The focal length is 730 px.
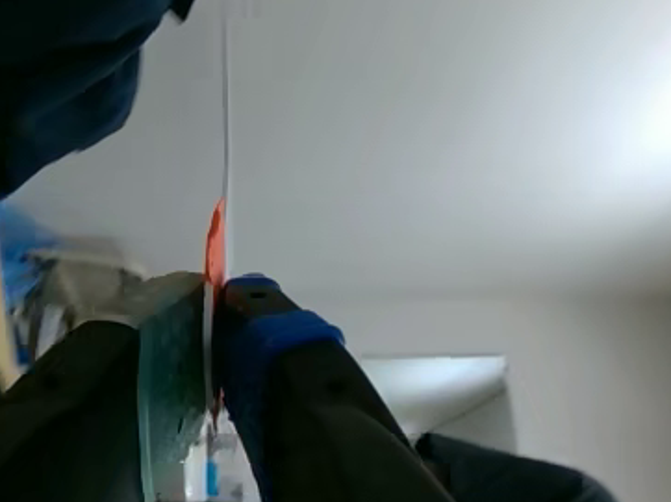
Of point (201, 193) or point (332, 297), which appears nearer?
point (201, 193)

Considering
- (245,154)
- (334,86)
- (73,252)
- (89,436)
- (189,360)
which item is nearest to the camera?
(89,436)

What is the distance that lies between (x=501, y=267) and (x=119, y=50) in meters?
2.014

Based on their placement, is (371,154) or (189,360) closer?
(189,360)

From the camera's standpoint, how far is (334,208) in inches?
79.42

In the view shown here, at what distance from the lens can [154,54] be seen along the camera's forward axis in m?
1.397

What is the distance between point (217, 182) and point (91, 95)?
1.285 meters

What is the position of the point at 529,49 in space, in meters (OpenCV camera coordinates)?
(0.364, -0.381, 1.411)

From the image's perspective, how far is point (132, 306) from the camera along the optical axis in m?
0.108

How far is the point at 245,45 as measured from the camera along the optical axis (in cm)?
138.5

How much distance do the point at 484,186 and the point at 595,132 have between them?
323mm

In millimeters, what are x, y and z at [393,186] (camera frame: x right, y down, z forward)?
(148, -167, 1907)

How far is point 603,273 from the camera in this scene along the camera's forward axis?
8.147 ft

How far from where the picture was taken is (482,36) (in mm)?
1375

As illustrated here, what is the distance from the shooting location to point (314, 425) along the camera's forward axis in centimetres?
8.4

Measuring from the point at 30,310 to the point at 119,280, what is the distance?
278 mm

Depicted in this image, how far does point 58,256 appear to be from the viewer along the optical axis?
6.824 ft

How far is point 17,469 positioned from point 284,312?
4.8 centimetres

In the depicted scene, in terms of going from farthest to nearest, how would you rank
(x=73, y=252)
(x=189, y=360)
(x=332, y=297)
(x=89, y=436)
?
(x=332, y=297) → (x=73, y=252) → (x=189, y=360) → (x=89, y=436)

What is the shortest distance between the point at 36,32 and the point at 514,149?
1395 mm

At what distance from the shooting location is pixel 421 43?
1394 mm

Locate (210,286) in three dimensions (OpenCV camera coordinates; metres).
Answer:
(-0.022, 0.006, 0.123)

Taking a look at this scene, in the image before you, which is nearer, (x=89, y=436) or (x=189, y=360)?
(x=89, y=436)
